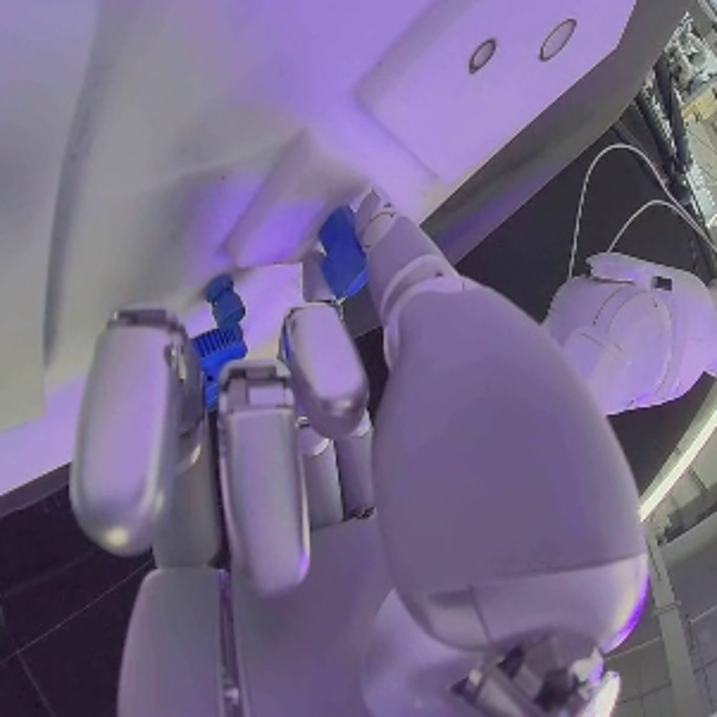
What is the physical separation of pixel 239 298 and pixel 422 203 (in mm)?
134

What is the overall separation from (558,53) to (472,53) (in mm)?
74

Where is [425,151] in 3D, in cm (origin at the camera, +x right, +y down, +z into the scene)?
(2.9, -7.4, 13.0)

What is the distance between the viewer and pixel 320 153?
99mm

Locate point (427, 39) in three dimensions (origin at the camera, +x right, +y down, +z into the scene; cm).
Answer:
(1.8, -7.5, 7.4)

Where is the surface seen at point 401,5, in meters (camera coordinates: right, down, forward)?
(0.009, -0.076, 0.065)

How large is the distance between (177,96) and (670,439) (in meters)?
1.61

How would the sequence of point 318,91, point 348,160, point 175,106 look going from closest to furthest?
point 175,106
point 318,91
point 348,160

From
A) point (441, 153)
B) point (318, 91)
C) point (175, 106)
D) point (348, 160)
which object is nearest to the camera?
point (175, 106)

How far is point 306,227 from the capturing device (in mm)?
132

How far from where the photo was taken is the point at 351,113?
0.09 meters

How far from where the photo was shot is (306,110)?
3.27 inches

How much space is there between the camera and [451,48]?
7.9 cm

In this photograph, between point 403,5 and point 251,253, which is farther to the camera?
point 251,253

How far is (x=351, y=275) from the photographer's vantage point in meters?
0.13

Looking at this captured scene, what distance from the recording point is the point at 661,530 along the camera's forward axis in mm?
1998

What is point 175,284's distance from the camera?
0.364 ft

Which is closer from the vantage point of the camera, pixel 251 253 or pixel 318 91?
pixel 318 91

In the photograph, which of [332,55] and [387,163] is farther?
[387,163]

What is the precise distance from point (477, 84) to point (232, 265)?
0.12 meters

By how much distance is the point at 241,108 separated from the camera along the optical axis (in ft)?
0.23

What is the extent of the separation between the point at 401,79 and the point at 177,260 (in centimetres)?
8.9
